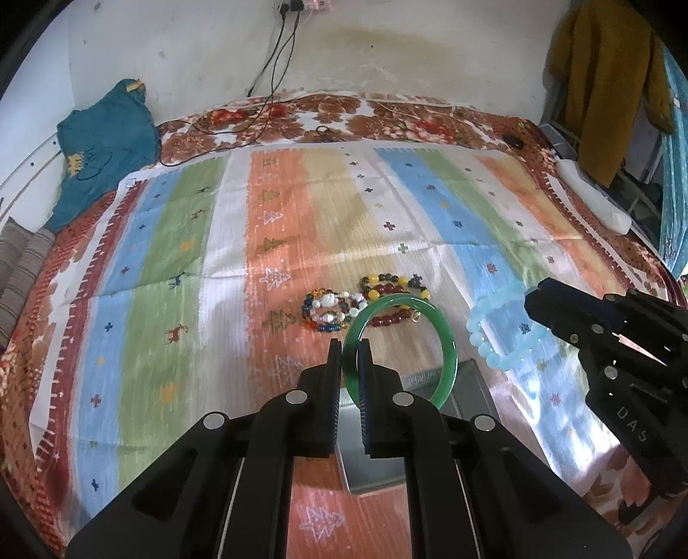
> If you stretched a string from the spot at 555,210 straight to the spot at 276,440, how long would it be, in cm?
about 84.8 cm
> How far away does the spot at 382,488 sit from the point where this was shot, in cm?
about 15.2 cm
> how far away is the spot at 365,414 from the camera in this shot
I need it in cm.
about 7.2 cm
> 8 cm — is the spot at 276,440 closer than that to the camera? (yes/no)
yes
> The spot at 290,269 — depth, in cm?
about 36.0 cm
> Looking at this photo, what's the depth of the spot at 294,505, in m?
about 0.174 m
